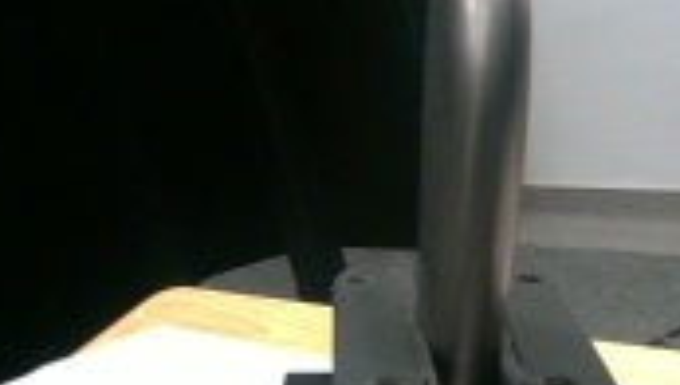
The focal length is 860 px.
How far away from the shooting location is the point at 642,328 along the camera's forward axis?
1533 mm

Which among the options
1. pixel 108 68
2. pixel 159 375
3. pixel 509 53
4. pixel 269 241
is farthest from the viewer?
pixel 269 241

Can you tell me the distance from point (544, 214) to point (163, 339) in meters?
1.55

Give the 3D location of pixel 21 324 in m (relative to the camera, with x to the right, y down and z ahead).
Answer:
(-0.523, 0.218, 1.405)

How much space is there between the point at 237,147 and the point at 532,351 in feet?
5.25

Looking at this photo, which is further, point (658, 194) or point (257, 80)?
point (658, 194)

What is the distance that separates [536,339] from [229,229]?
5.427 ft

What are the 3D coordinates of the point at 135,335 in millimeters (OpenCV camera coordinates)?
(-144, 102, 602)

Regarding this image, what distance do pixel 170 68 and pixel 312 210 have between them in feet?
1.22

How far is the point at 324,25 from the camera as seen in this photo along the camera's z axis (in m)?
1.50

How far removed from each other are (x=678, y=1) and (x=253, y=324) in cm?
135.2

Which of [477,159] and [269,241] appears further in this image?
[269,241]

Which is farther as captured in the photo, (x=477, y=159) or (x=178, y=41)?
(x=178, y=41)

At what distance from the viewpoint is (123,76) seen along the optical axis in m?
1.55

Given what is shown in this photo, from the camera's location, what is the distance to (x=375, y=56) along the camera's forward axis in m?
1.48

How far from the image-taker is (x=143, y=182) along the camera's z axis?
1595 millimetres

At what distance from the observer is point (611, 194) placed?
191.1cm

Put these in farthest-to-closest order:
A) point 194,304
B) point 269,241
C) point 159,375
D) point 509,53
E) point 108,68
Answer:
1. point 269,241
2. point 108,68
3. point 194,304
4. point 159,375
5. point 509,53

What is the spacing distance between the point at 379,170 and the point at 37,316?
64.6 centimetres

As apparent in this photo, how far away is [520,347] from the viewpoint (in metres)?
0.08

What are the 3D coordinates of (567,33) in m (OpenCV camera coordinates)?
(0.479, -0.331, 1.819)

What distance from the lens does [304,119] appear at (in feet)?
5.29

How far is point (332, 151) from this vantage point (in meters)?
1.61
